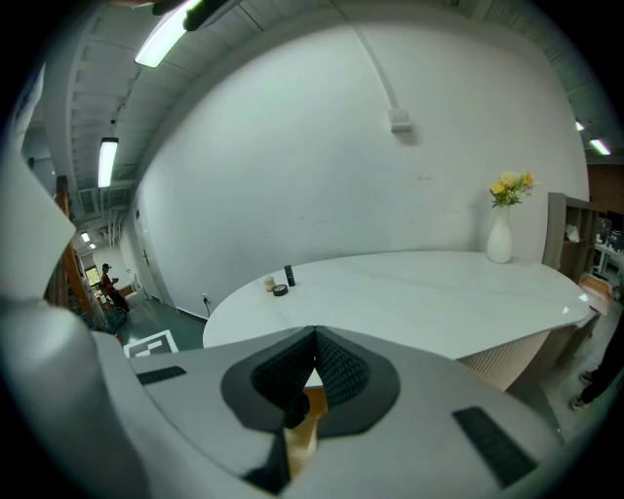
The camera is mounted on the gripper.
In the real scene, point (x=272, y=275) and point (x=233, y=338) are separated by 35cm, point to point.
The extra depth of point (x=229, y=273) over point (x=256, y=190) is 26cm.
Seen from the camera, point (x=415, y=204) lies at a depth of 54cm.
